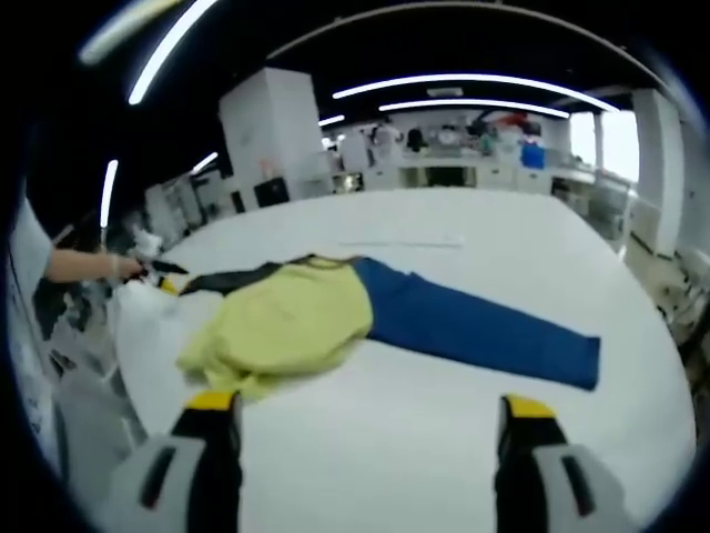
The range from the camera to the point at <450, 415> is 187 mm.
The range from the camera to the blue sleeve @ <478, 328> is 270 mm.
The range from the camera to the dark sleeve @ <223, 279> is 533 mm.
The range from the camera to the point at <399, 174> is 2249 mm.
